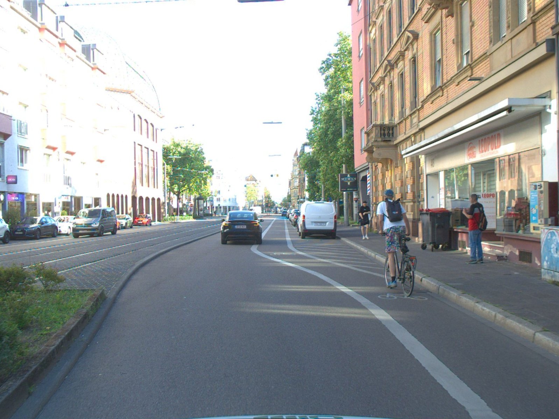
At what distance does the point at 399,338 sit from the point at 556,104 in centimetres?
725

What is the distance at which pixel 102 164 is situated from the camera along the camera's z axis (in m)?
59.6

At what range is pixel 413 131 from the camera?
76.2ft

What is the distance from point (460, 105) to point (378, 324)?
11058 millimetres

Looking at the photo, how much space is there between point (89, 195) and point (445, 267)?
47688 millimetres

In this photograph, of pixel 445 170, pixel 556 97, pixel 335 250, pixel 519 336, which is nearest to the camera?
pixel 519 336

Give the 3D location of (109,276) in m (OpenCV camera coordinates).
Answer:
(-3.84, 1.43, 12.64)

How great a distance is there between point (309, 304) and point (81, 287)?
453 centimetres

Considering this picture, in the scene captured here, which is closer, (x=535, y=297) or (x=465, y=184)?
(x=535, y=297)

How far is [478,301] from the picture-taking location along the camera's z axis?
30.1ft

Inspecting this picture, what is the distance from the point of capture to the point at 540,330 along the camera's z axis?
6.97 m

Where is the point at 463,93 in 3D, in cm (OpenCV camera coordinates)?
(563, -337, 1733)

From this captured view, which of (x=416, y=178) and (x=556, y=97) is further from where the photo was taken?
(x=416, y=178)

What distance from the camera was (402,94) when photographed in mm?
26874

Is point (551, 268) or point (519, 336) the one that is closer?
point (519, 336)

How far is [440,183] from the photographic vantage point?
20022 mm

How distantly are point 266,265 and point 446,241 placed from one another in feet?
20.8

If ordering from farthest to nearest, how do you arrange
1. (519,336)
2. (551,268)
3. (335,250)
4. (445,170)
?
(335,250) > (445,170) > (551,268) > (519,336)

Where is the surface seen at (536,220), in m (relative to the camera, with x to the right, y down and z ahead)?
(5.42, 0.22, 12.00)

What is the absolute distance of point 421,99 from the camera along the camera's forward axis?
22.8m

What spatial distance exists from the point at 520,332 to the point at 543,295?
2311 mm

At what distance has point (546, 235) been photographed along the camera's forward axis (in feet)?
36.3

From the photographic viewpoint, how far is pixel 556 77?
11.6 meters
